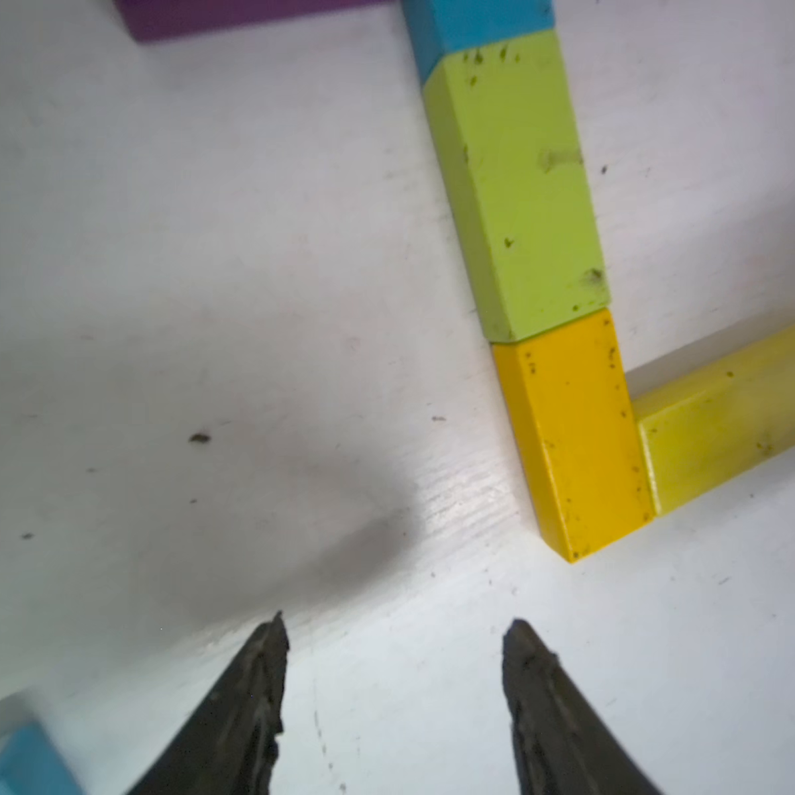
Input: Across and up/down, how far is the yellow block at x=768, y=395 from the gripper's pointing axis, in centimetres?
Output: 10.7 centimetres right, 2.9 centimetres up.
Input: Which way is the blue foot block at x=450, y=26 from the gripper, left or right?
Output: Right.
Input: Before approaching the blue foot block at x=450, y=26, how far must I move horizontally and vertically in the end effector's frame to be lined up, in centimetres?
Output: 1.1 centimetres right, 11.0 centimetres up.
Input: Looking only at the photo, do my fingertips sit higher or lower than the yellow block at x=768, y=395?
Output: Lower.
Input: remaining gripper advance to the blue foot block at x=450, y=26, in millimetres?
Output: 55 millimetres.
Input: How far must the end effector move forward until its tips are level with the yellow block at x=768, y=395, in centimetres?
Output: 5.1 centimetres.
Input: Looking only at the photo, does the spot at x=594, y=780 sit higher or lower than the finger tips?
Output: Lower.
